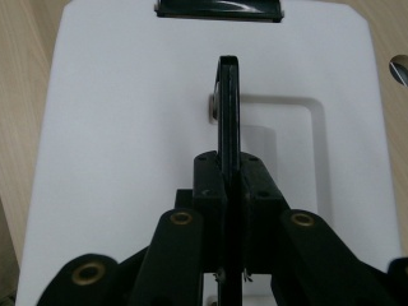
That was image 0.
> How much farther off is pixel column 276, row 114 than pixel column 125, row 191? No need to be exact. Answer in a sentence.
The depth of pixel column 276, row 114 exceeds that of pixel column 125, row 191 by 2 centimetres.
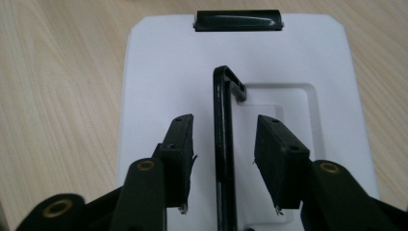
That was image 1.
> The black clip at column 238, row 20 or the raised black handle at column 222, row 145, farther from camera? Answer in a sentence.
Checking the black clip at column 238, row 20 against the raised black handle at column 222, row 145, the farther from the camera turns out to be the black clip.
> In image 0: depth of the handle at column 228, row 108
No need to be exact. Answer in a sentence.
The depth of the handle at column 228, row 108 is 10 centimetres.
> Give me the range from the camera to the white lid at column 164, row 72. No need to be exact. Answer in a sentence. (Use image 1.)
The depth of the white lid at column 164, row 72 is 16 centimetres.
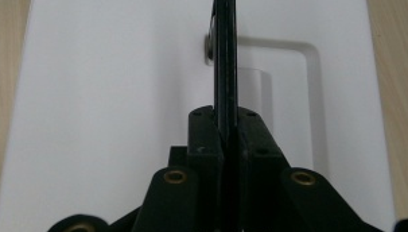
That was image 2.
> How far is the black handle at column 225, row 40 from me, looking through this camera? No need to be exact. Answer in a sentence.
Relative to the camera, the black handle at column 225, row 40 sits at a depth of 10 centimetres.
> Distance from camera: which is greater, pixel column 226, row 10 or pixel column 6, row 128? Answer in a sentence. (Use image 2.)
Ranking pixel column 226, row 10 and pixel column 6, row 128 by depth, the farther comes out as pixel column 6, row 128.
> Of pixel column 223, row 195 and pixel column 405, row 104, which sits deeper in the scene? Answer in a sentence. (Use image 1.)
As for pixel column 223, row 195 and pixel column 405, row 104, the farther away is pixel column 405, row 104.
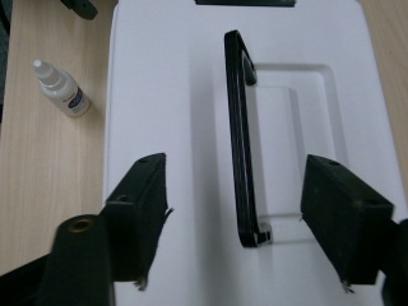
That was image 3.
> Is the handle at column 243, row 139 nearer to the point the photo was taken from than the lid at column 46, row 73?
yes
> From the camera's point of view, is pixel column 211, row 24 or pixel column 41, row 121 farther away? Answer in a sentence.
Between pixel column 41, row 121 and pixel column 211, row 24, the more distant from the lens is pixel column 41, row 121.
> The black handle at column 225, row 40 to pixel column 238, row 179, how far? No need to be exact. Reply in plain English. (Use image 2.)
Straight-line distance, the black handle at column 225, row 40 to pixel column 238, row 179: 5 centimetres.
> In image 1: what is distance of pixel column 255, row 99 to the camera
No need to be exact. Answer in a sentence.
From where the picture was taken, pixel column 255, row 99 is about 15 centimetres away.
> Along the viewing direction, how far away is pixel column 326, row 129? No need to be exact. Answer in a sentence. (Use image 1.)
In camera coordinates, pixel column 326, row 129 has a depth of 15 centimetres.
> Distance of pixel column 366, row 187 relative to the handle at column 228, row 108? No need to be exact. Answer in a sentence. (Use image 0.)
The actual distance between the handle at column 228, row 108 and pixel column 366, row 187 is close to 7 centimetres.
